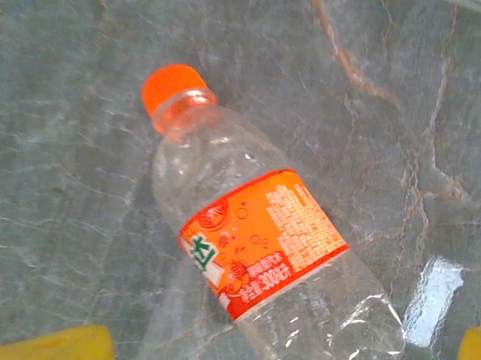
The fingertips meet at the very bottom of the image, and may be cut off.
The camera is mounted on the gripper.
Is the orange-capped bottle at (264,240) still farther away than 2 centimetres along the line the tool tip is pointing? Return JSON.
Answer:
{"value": true}
